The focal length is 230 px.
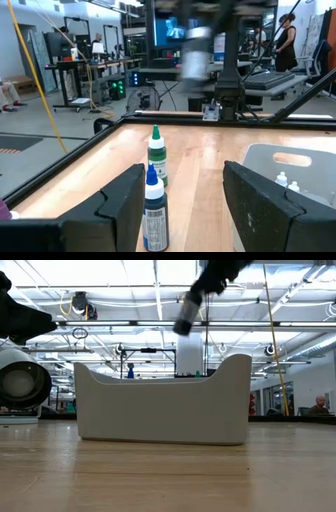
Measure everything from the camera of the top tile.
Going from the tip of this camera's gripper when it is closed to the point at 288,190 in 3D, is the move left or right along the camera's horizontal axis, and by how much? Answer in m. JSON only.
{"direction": "right", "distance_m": 0.032}

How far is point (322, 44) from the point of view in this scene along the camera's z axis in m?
3.808

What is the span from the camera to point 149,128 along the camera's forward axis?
0.772 metres

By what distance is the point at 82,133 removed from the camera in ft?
10.459

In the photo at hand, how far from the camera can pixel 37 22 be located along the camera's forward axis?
4623mm

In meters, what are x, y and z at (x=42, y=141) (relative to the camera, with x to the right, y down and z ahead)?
(-1.703, 0.213, 3.002)

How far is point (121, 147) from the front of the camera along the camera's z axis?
62.3 cm

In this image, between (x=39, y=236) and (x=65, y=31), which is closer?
(x=39, y=236)

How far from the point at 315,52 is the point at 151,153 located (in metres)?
4.543

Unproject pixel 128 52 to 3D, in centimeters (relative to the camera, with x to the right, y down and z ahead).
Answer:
(-87.6, -164.1, 507.4)

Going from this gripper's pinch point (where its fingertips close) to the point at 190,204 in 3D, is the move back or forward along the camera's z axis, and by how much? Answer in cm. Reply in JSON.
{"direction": "forward", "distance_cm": 27.7}

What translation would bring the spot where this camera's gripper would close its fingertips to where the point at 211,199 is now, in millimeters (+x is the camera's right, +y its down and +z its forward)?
(68, 109, 287)

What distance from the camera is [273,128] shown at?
72.0 cm

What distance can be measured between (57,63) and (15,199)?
425.1cm

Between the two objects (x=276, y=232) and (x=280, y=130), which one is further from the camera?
(x=280, y=130)

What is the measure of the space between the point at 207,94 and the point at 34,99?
5505 mm

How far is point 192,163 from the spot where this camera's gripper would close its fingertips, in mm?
423

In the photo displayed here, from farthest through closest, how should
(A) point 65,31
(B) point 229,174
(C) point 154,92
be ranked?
(A) point 65,31
(C) point 154,92
(B) point 229,174

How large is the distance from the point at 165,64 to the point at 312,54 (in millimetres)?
3856

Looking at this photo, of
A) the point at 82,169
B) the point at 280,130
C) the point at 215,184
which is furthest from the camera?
the point at 280,130

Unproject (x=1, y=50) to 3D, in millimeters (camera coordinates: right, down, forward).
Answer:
(-3567, -1630, 4723)

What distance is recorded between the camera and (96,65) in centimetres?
423.0

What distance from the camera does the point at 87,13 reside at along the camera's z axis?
4897 mm

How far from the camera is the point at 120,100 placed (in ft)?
15.893

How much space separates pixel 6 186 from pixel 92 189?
2078mm

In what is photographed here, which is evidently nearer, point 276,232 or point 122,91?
point 276,232

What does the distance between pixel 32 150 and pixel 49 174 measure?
267.4cm
